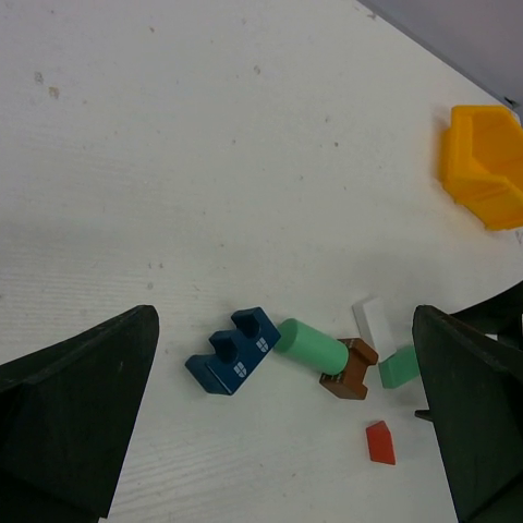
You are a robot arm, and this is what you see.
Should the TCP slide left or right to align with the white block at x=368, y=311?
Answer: In this image, the white block at x=368, y=311 sits on the gripper's right.
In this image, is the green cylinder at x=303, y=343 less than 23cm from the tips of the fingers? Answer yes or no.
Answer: Yes
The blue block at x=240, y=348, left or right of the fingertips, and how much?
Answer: Taken left-right from the claw, the blue block at x=240, y=348 is located 3.5cm left.
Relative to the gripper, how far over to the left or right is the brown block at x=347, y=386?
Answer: The horizontal offset in the image from the tool tip to the brown block at x=347, y=386 is 4.4cm right.
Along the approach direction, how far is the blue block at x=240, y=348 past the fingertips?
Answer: The approach-axis offset between the TCP and the blue block at x=240, y=348 is 6.9cm.
